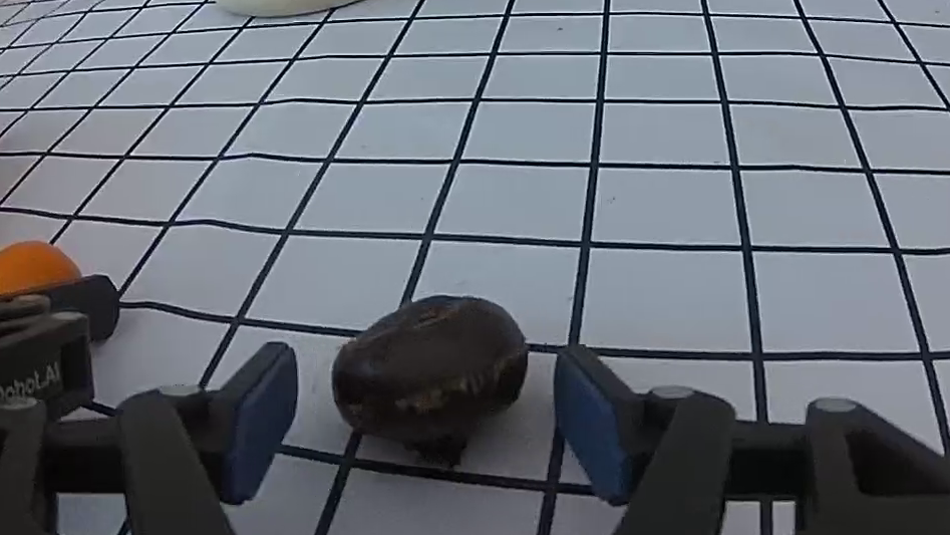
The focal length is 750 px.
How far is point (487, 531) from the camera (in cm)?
14.2
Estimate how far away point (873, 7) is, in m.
0.305
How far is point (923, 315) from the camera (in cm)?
16.2
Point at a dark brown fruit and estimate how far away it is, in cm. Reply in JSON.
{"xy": [432, 377], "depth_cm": 12.9}
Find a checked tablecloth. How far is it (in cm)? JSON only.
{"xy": [797, 155], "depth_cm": 22.6}
